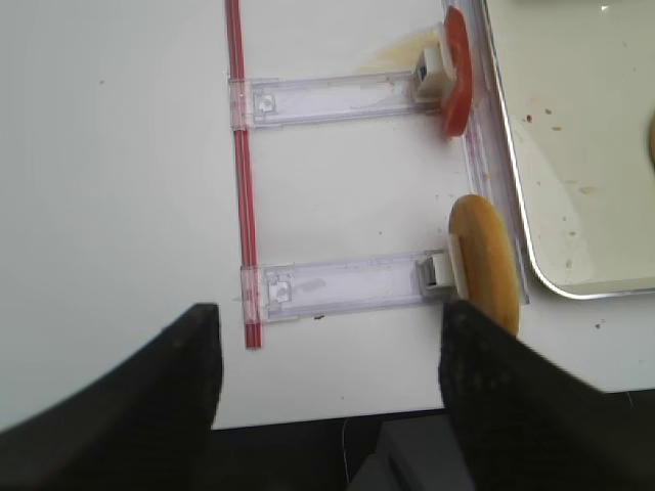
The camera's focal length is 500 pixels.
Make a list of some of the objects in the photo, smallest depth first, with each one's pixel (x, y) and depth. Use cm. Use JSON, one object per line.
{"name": "red strip", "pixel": [455, 110], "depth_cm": 31.7}
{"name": "red strip", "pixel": [253, 331], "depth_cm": 33.3}
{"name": "clear plastic rail", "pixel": [289, 292], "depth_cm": 33.9}
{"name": "clear plastic rail", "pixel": [267, 102], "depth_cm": 36.9}
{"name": "beige tray", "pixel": [575, 79], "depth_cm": 37.2}

